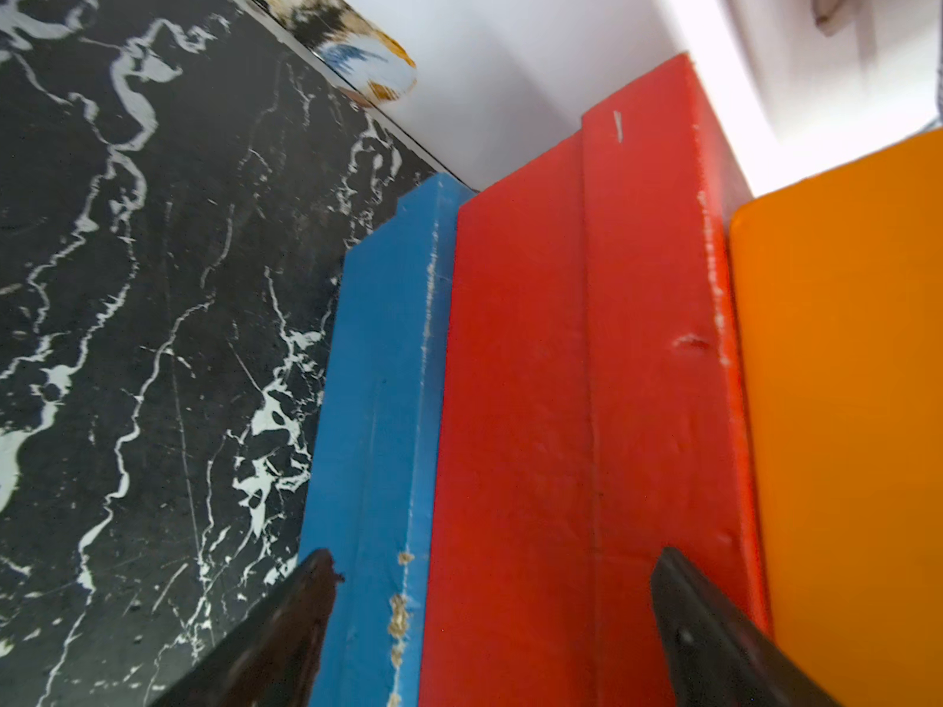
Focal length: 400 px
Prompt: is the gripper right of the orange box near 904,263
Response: No.

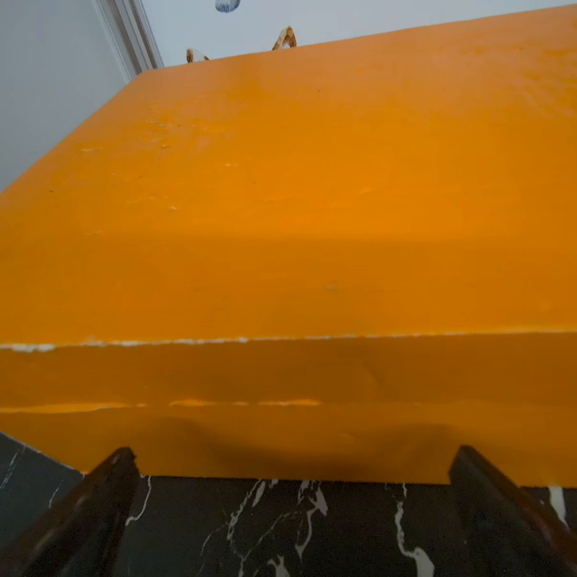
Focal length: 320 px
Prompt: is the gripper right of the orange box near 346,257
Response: No.

